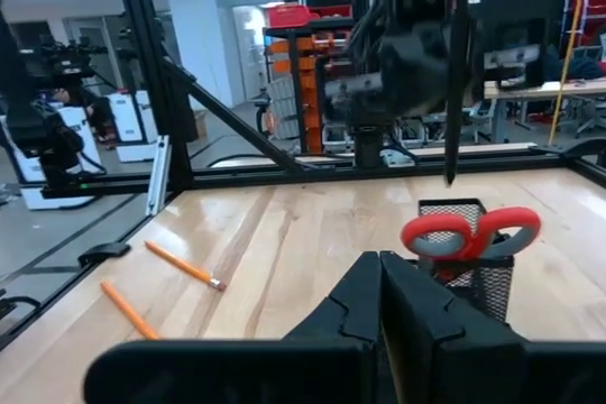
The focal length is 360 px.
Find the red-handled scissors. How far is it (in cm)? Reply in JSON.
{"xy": [468, 246], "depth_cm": 21.3}
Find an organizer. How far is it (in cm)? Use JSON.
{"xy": [480, 285], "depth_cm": 24.0}
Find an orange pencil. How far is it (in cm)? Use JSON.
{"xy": [136, 320], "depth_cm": 35.0}
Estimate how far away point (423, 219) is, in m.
0.20
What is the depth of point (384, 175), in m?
0.68
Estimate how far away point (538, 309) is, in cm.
32.9
